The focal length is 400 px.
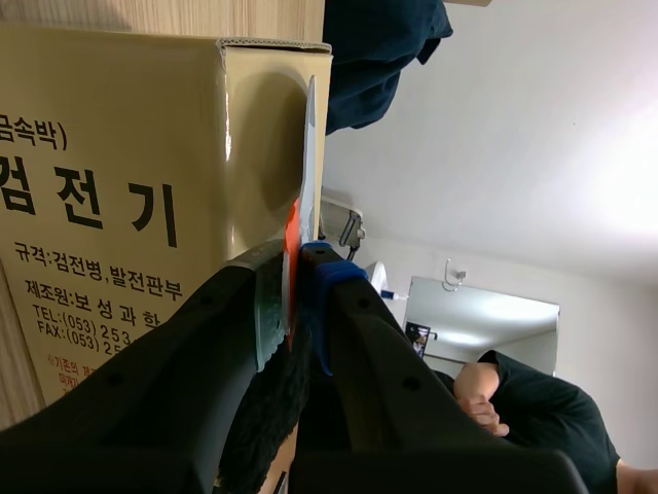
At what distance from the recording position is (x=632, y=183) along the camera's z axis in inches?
61.13

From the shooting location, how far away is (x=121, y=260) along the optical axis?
131mm

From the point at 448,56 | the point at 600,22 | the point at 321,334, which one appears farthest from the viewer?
the point at 448,56

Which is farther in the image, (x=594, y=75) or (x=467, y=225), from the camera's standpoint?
(x=467, y=225)

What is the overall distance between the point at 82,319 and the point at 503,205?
2.03 m

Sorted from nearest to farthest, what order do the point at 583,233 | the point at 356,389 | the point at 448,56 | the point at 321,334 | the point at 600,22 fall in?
the point at 356,389
the point at 321,334
the point at 600,22
the point at 448,56
the point at 583,233

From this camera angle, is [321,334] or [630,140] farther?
[630,140]

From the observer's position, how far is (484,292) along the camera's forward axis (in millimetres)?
2524

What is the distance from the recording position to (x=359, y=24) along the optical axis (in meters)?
0.53

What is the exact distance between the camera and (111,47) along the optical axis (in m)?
0.10

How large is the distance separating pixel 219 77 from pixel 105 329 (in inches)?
4.07

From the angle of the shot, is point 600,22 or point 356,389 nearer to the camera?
point 356,389

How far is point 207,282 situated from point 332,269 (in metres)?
0.03

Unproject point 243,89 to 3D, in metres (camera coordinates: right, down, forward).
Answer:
(-0.026, -0.044, 0.113)

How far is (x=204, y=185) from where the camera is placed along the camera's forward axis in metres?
0.12

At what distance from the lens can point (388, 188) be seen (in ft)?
6.89

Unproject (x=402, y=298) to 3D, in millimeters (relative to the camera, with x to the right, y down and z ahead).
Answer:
(435, 350, 2601)

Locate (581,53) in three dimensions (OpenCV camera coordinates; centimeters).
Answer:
(70.0, -54.5, 112.5)

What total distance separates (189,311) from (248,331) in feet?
0.06

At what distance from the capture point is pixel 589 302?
93.56 inches

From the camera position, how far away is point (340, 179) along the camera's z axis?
2.13 meters

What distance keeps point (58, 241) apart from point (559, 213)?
2105 mm

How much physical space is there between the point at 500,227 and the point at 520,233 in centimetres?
11.2
